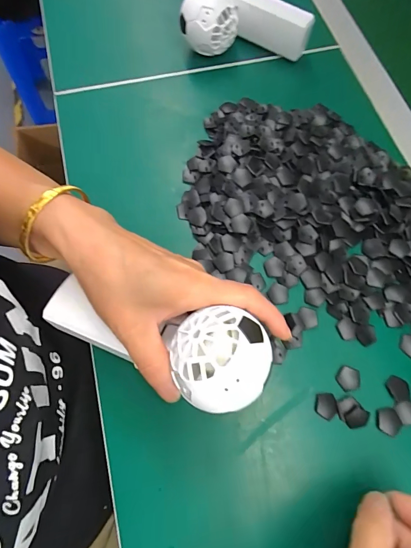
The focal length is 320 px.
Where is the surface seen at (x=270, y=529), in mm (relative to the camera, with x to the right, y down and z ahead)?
(46, 176, 235)

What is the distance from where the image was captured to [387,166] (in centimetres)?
31.4

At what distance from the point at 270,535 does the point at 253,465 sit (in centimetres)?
4.3

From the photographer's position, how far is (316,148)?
315 mm

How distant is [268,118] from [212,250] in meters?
0.17

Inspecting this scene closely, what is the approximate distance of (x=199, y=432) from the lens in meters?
0.26

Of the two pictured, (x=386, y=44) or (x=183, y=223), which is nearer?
(x=183, y=223)

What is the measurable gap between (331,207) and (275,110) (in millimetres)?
130

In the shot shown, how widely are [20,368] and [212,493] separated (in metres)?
0.16

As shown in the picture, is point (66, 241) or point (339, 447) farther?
point (339, 447)

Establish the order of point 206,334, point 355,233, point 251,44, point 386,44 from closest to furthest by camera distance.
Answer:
point 206,334 < point 355,233 < point 251,44 < point 386,44

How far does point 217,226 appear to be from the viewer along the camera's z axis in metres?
0.29

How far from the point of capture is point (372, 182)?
0.30m

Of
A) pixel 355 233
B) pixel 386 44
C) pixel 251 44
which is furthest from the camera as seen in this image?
pixel 386 44

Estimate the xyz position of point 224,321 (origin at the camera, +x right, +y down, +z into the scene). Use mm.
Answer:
(12, 27, 191)

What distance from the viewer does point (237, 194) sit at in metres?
0.30

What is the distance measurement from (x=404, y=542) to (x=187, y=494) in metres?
0.14

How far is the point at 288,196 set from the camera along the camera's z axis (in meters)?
0.30

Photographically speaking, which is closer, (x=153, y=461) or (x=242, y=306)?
(x=242, y=306)

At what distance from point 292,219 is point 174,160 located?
0.14 meters

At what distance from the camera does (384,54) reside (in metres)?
0.63

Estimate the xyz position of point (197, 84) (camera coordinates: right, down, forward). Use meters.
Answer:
(-0.008, -0.221, 0.355)

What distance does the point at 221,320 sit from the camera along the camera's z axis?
0.19 metres
